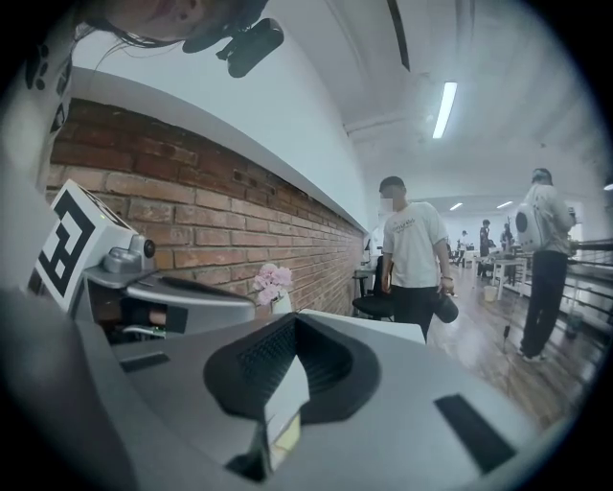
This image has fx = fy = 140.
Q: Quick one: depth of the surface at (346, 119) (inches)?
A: ~65.9 inches
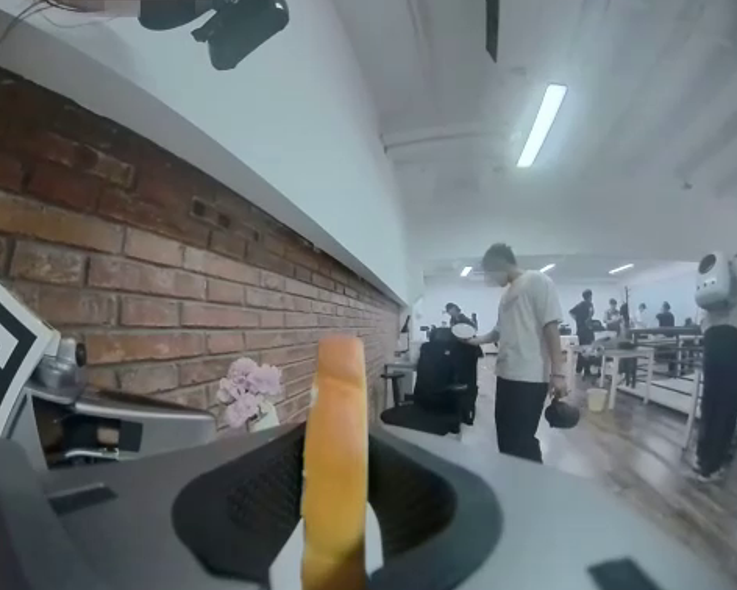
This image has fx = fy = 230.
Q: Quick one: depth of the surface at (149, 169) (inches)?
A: ~11.8 inches
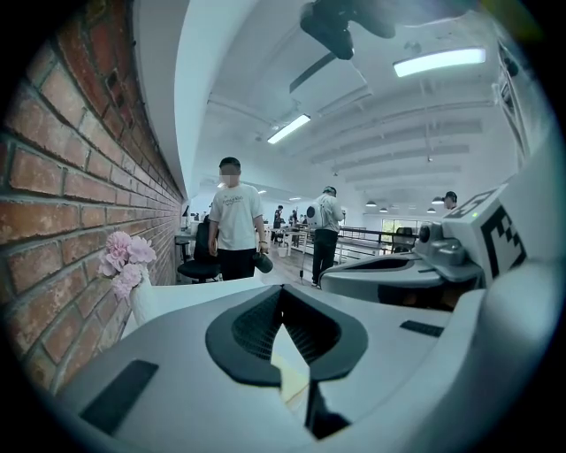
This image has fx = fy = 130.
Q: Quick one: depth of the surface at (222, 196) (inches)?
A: ~44.1 inches
